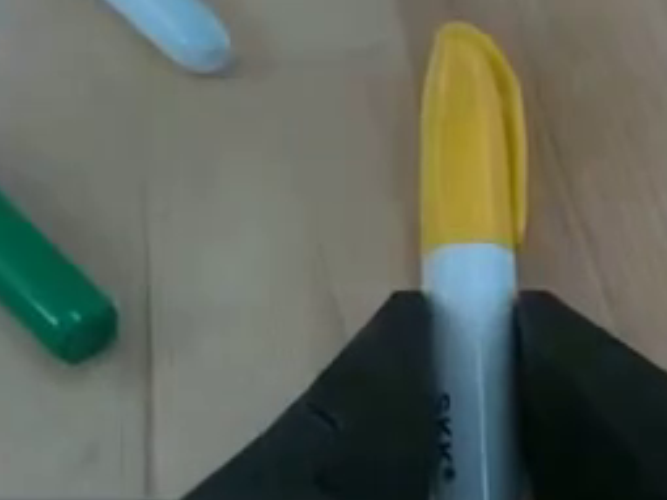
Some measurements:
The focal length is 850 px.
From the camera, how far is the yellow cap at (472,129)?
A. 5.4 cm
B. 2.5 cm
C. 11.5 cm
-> C.
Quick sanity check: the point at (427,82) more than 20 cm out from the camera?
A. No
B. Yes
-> A.
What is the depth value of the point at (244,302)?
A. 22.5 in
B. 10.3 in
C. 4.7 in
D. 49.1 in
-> C.
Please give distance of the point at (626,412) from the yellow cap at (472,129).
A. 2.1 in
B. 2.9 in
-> A.
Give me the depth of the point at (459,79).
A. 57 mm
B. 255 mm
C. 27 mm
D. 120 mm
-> D.
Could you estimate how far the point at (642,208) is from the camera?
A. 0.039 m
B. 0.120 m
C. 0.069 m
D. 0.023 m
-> B.
